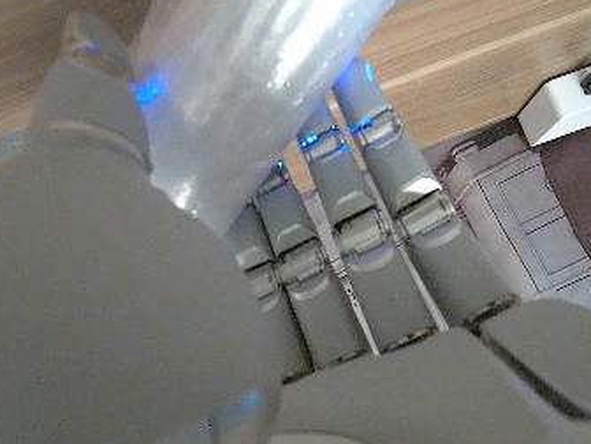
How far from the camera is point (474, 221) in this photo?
51.1 centimetres

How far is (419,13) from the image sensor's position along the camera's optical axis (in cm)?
28.7

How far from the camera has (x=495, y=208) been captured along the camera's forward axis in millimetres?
512

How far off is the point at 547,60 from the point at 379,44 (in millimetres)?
235

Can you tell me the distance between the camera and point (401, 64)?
337 millimetres

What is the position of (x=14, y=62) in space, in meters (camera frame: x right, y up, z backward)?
(-0.148, 0.076, -0.212)

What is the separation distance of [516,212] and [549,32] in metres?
0.207

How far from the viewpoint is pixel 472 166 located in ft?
1.739

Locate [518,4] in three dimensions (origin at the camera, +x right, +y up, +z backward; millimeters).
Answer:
(171, 152, -316)

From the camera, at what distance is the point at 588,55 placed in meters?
0.442

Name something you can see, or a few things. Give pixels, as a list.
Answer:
- clear shiny roll (280, 32)

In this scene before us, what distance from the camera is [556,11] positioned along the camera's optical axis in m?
0.343

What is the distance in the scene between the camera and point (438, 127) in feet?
1.596
